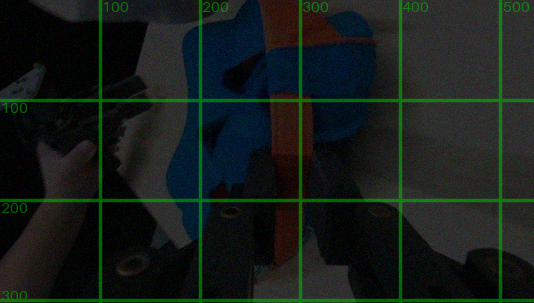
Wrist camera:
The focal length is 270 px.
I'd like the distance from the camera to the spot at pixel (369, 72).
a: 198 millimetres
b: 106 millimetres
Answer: b
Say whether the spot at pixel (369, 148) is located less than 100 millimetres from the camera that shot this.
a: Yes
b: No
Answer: b
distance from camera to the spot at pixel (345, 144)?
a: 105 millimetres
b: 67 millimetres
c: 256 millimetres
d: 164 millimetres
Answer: d
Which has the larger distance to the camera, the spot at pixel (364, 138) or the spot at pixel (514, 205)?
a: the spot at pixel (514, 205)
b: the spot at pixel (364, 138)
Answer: b
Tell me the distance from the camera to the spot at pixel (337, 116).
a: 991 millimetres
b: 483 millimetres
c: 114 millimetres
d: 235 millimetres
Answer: c
